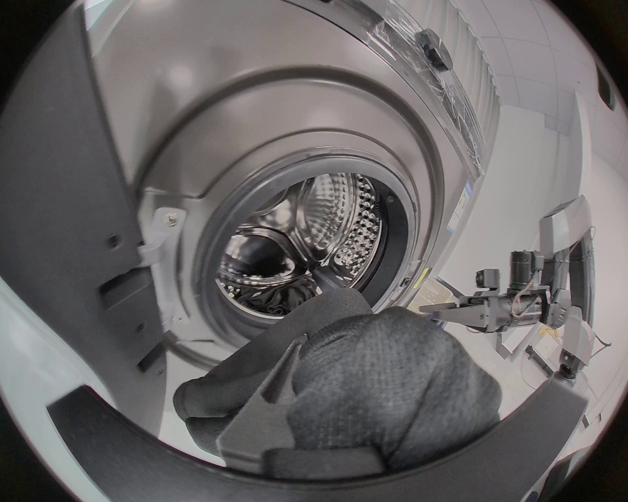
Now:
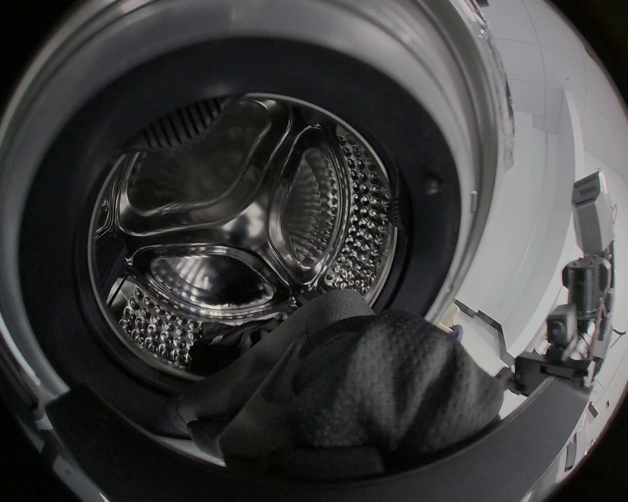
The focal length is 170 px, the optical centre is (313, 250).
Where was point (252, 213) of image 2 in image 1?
[284, 206]
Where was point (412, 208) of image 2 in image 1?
[386, 209]
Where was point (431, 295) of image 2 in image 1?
[399, 262]
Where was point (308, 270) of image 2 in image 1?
[322, 250]
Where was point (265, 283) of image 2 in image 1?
[289, 259]
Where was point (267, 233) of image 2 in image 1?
[294, 220]
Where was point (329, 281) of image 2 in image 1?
[338, 260]
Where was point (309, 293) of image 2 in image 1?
[322, 268]
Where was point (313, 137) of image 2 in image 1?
hidden
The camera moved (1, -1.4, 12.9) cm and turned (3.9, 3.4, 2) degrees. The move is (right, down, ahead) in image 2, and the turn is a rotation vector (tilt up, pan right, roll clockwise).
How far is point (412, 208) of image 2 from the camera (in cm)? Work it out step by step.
Same point in image 1: (386, 209)
Lens distortion: too large to triangulate
Depth by eye ≈ 13.9 cm
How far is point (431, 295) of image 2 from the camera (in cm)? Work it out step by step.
Same point in image 1: (399, 262)
Lens distortion: too large to triangulate
Depth by eye ≈ 15.4 cm
